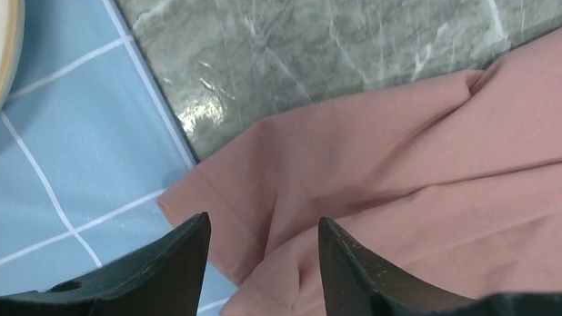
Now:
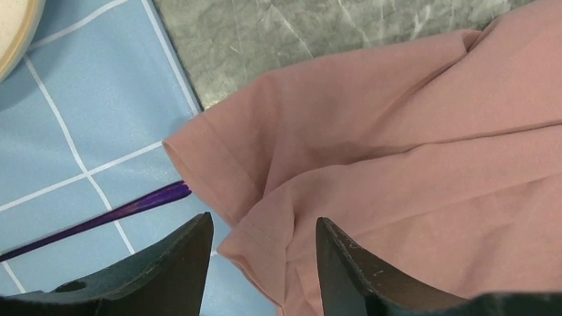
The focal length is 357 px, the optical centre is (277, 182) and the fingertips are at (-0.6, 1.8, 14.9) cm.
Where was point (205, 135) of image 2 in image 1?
[202, 189]
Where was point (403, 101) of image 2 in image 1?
[406, 144]
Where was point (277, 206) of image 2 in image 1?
[282, 267]
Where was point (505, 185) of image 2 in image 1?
[508, 225]
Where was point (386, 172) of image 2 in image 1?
[390, 218]
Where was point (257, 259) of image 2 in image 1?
out of view
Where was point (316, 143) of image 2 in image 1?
[318, 192]
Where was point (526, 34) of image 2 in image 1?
[529, 74]
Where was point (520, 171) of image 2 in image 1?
[523, 210]
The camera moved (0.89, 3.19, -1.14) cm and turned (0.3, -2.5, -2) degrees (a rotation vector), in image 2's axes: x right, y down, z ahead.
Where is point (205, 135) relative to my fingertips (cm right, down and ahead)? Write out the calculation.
Same point in image 1: (202, 189)
Lens distortion: small
Without the rotation = (202, 189) rotated by (-0.3, 2.5, 2) degrees = (218, 188)
Disparity in y = 188 − 135 = 53 px
Pixels from centre = 188 − 182 = 6 px
Depth = (focal length × move down − pixels from centre × move ahead) ÷ disparity = (357 × 3.19 − 6 × (-1.14)) ÷ 53 = (1138.83 − (-6.84)) ÷ 53 = 1145.67 ÷ 53 = 21.6 cm
Right of the camera = (x − centre x) × depth ÷ focal length = (205 − 277) × 21.6 ÷ 357 = -4.4 cm
Down from the camera = (y − centre y) × depth ÷ focal length = (135 − 182) × 21.6 ÷ 357 = -2.8 cm
From the fingertips = (right, down, depth) − fingertips = (-4.4, -2.8, 21.6) − (-0.6, 1.8, 14.9) = (-3.8, -4.6, 6.7) cm
Would closing now pinch that exact spot? no
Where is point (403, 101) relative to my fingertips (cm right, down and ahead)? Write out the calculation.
Same point in image 1: (406, 144)
Lens distortion: small
Without the rotation = (406, 144) rotated by (-0.3, 2.5, 2) degrees = (425, 150)
Disparity in y = 150 − 101 = 49 px
Pixels from centre = 150 − 182 = -32 px
Depth = (focal length × move down − pixels from centre × move ahead) ÷ disparity = (357 × 3.19 − (-32) × (-1.14)) ÷ 49 = (1138.83 − 36.48) ÷ 49 = 1102.35 ÷ 49 = 22.5 cm
Right of the camera = (x − centre x) × depth ÷ focal length = (403 − 277) × 22.5 ÷ 357 = 7.9 cm
Down from the camera = (y − centre y) × depth ÷ focal length = (101 − 182) × 22.5 ÷ 357 = -5.1 cm
From the fingertips = (right, down, depth) − fingertips = (7.9, -5.1, 22.5) − (-0.6, 1.8, 14.9) = (8.5, -6.9, 7.6) cm
Would closing now pinch that exact spot? no
